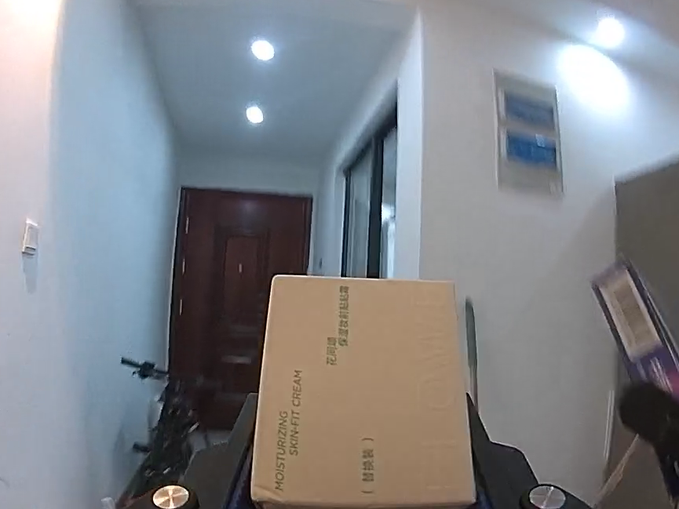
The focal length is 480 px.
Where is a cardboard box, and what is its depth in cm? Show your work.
Location: (360, 428)
Endpoints: (258, 402), (465, 409)
Apparent span = √((465 − 258)² + (409 − 402)²) = 207 px
True span ≈ 4.0 cm
Depth = focal length × true span / apparent span = 480 × 4.0 / 207 = 9.3 cm
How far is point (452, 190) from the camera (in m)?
1.741
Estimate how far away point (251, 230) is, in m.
4.184
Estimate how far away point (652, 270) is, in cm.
167.2
